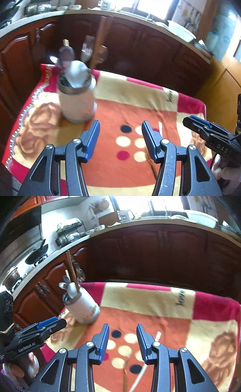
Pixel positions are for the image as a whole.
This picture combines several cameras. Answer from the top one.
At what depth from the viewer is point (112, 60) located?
98.5 centimetres

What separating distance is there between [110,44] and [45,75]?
721 millimetres

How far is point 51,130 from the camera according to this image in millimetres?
210

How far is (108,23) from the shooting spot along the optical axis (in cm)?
14.3

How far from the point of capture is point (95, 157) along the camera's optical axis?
0.669ft

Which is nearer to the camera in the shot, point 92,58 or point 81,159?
point 81,159

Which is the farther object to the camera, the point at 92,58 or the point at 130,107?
the point at 130,107

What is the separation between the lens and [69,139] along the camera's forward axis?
0.213 m

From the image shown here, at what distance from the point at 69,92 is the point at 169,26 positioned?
4.017 ft

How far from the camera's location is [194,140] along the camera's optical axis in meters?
0.300

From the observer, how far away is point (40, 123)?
20.9cm

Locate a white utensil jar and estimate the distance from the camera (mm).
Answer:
(77, 102), 194 mm

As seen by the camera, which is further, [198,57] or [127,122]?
[198,57]

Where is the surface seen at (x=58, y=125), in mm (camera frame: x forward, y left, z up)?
(227, 173, -76)

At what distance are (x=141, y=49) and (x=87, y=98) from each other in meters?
0.852

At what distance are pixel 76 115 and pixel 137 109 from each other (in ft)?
0.655

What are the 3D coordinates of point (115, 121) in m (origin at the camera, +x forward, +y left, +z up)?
(0.287, 0.015, -0.071)

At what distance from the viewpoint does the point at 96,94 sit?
1.048 ft

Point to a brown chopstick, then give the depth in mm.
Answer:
(99,42), 166 mm

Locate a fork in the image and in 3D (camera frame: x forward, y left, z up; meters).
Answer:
(88, 49), at (0.208, 0.079, 0.119)
